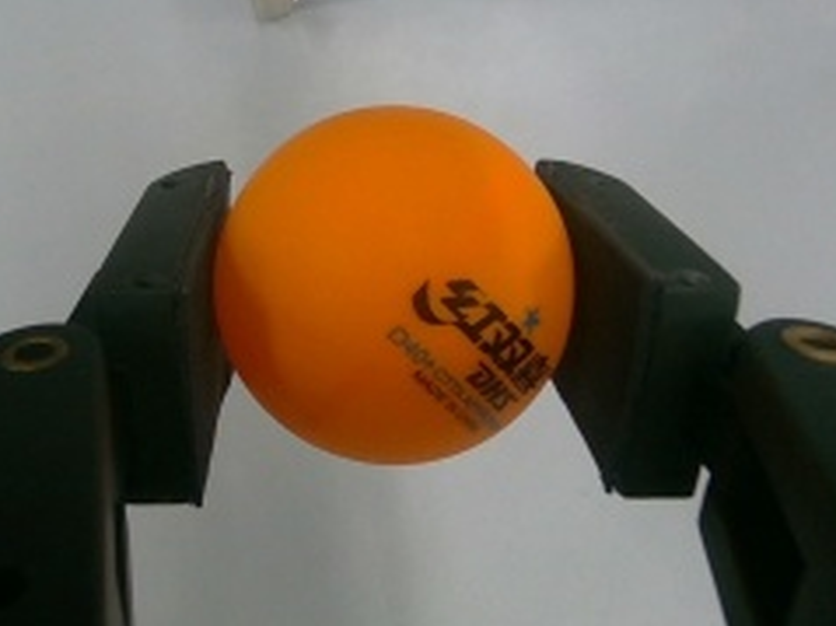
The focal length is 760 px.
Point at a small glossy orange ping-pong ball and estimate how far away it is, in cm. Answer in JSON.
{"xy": [393, 288], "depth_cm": 8.3}
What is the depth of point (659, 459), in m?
0.082
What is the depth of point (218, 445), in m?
0.238
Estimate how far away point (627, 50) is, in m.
0.239
